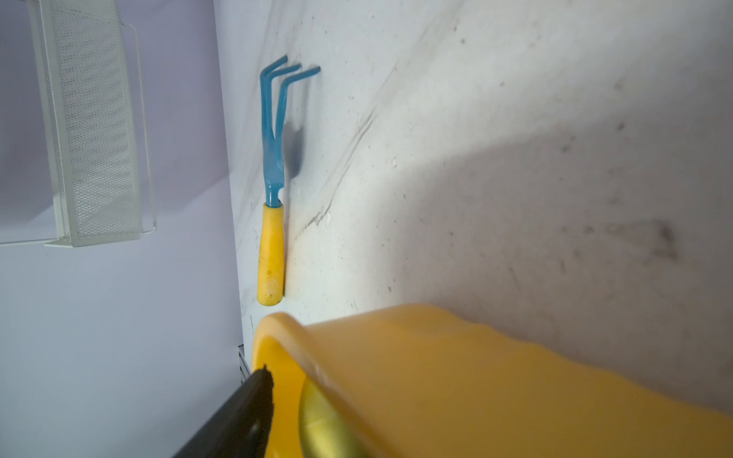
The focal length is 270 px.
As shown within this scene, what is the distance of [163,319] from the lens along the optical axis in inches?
19.97

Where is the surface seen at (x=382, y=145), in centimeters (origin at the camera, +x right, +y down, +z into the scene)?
(0.8, -3.7, 13.0)

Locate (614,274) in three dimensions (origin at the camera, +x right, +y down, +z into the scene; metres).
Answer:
(0.059, 0.010, 0.065)

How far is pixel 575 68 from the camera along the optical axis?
0.218 ft

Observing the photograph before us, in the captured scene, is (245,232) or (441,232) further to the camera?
(245,232)

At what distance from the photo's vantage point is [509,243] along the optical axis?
0.085 m

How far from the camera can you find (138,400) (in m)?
0.497

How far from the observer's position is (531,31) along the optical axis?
0.073 meters

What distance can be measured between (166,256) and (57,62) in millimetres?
296

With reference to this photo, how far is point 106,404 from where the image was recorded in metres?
0.473

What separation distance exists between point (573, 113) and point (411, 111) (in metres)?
0.058

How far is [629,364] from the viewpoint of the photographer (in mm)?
65

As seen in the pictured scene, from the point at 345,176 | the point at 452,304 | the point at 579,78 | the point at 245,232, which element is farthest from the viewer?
the point at 245,232

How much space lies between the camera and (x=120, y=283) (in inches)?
18.53

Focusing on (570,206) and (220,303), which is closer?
(570,206)

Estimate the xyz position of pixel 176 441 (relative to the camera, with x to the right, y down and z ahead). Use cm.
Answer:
(-37.0, 38.6, 53.5)

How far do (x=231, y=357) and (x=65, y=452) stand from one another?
26.0cm

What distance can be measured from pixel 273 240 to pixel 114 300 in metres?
0.419

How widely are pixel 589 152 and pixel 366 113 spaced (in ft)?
0.322

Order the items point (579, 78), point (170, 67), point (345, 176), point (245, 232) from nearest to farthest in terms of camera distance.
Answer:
point (579, 78) → point (345, 176) → point (245, 232) → point (170, 67)

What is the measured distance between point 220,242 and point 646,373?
0.602m

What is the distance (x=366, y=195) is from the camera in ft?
0.478

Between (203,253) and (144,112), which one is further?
(203,253)
